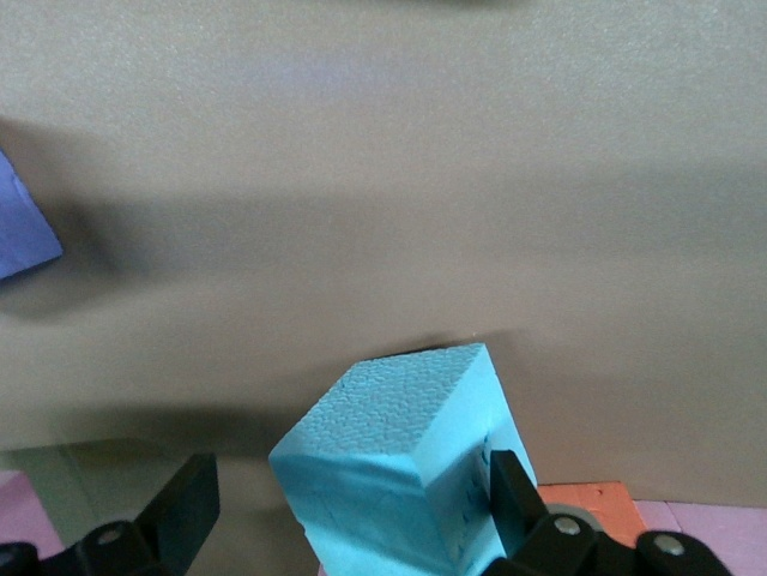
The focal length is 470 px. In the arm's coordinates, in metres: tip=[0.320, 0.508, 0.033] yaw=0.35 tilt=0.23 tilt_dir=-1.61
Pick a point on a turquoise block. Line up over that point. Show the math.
Turquoise block: pixel (400, 468)
Going straight down, the gripper lands at: (355, 458)
Error right in the picture ~ 0.017 m
Error up in the picture ~ 0.021 m, after correcting for the viewing angle (in raw pixels, the point is below the landing spot)
Picture right, in the arm's axes = (cos(yaw), sin(yaw)) = (cos(0.35), sin(0.35)) = (0.939, 0.343)
Picture up, in the arm's axes = (-sin(yaw), cos(yaw)) = (-0.343, 0.939)
Move = error right * picture right + error up * picture up = 0.017 * (0.939, 0.343) + 0.021 * (-0.343, 0.939) = (0.009, 0.026) m
New position = tip + move = (0.320, 0.508) + (0.009, 0.026) = (0.329, 0.534) m
Distance to move = sqrt(0.009**2 + 0.026**2) = 0.028 m
Lined up already (within 0.02 m)? 0.028 >= 0.02, so no
